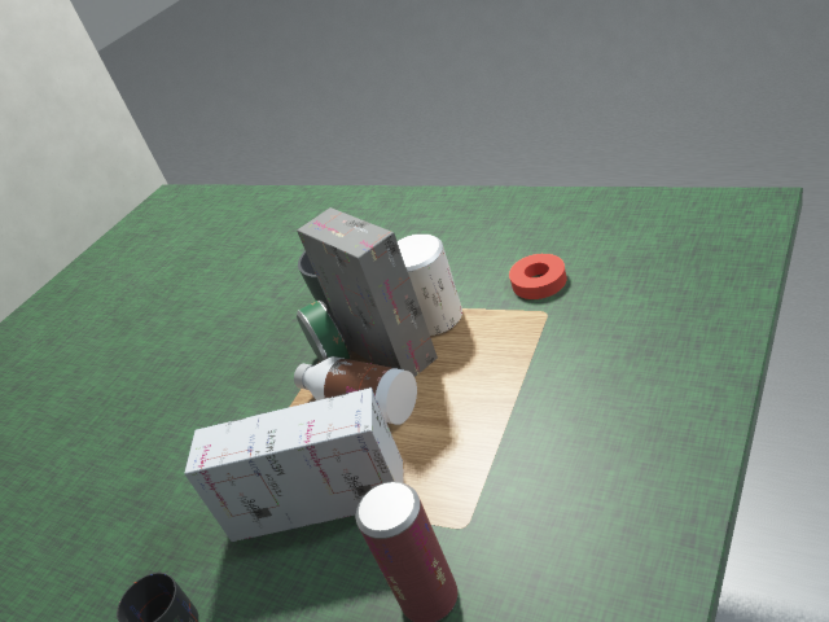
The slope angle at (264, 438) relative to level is 0°.
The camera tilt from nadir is 54°.
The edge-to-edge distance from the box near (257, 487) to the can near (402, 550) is 0.084 metres.
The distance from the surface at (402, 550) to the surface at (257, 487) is 0.208 metres.
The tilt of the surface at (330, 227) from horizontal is 0°.
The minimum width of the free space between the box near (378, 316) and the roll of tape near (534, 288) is 0.139 metres.
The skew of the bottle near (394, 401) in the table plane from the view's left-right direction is 30°.
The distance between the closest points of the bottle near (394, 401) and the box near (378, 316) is 0.015 metres.
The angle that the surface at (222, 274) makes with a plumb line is 90°.
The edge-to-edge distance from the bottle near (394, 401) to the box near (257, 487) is 0.039 metres.
